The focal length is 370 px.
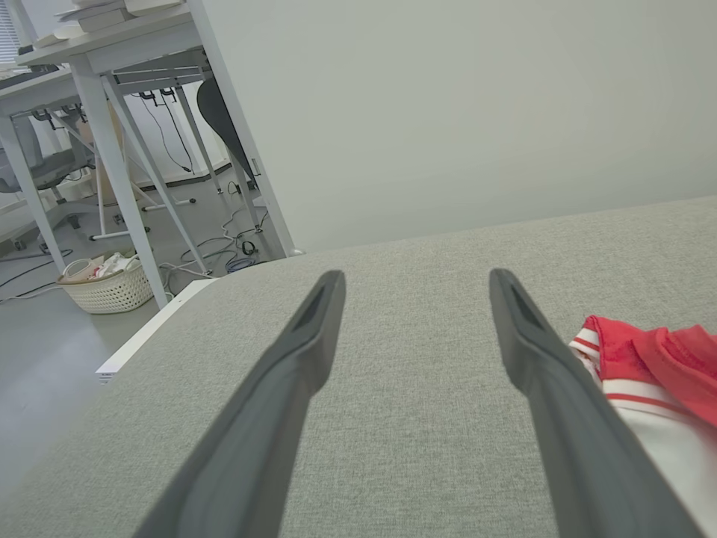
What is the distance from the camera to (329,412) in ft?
0.912

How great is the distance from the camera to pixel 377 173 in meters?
0.722

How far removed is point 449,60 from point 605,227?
378 millimetres

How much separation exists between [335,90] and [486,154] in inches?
11.76

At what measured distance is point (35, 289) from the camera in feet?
6.677

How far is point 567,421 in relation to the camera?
62 mm

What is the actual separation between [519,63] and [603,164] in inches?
9.25

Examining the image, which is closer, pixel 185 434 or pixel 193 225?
pixel 185 434

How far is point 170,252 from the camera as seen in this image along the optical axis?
6.241 ft

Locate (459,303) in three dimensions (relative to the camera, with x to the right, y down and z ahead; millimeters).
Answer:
(97, 33, 338)

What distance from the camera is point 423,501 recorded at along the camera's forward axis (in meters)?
0.209

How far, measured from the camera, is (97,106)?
0.995 metres

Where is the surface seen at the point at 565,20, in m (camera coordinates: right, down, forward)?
(0.317, -0.384, 0.503)

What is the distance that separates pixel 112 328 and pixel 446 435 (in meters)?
1.549

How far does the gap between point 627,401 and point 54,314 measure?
2111 mm

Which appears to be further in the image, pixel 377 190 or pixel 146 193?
pixel 146 193

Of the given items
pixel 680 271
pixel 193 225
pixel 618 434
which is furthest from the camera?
pixel 193 225

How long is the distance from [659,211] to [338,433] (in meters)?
0.458

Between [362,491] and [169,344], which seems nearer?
[362,491]

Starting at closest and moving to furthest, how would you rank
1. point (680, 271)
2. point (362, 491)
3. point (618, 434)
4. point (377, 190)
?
point (618, 434)
point (362, 491)
point (680, 271)
point (377, 190)

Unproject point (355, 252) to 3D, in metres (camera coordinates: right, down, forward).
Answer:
(-0.003, -0.025, 0.517)

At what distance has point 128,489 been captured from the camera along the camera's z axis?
0.910ft

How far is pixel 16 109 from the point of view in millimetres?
1400
